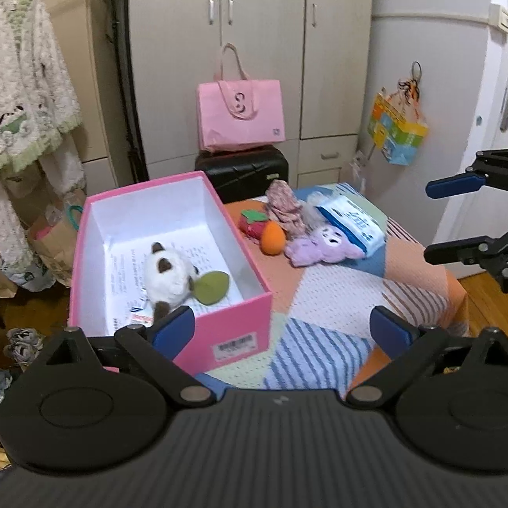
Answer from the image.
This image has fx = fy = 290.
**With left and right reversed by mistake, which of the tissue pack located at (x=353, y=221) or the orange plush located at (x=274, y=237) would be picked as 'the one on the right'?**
the orange plush

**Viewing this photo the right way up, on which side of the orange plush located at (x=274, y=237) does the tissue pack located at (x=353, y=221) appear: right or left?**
right

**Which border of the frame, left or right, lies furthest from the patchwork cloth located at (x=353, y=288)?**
left

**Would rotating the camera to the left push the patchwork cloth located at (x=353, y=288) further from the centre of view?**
yes

